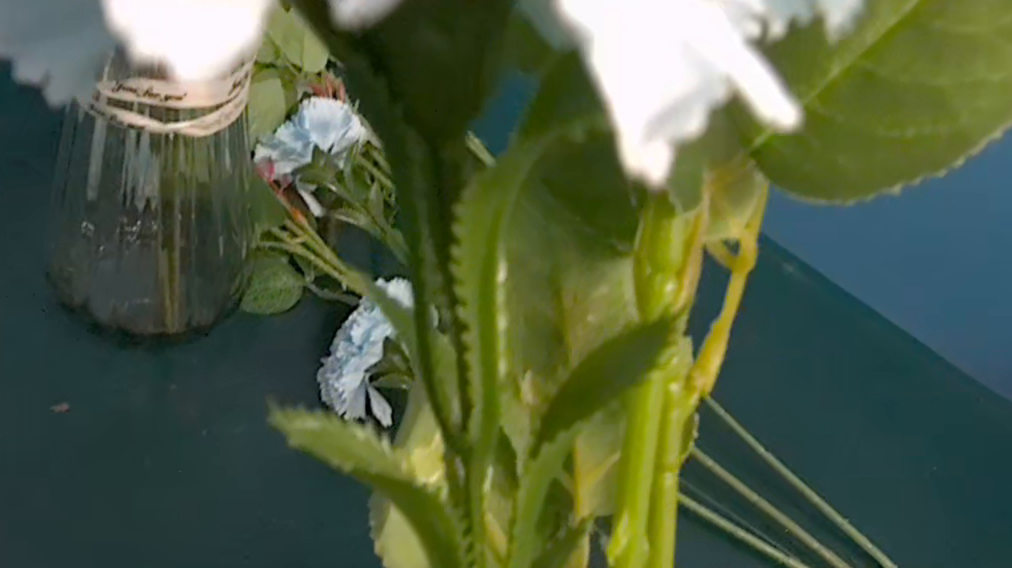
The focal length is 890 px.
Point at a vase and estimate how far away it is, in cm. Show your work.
Location: (150, 214)
Endpoints: (53, 194), (251, 200)
Size in pixels = sqrt((251 - 53)^2 + (200 - 194)^2) = 198 px
Real size ≈ 8.7 cm
Depth = focal length * real size / size in pixels = 890 * 8.7 / 198 = 39.1 cm
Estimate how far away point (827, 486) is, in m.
0.512
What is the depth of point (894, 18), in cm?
10.6
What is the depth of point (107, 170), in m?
0.385
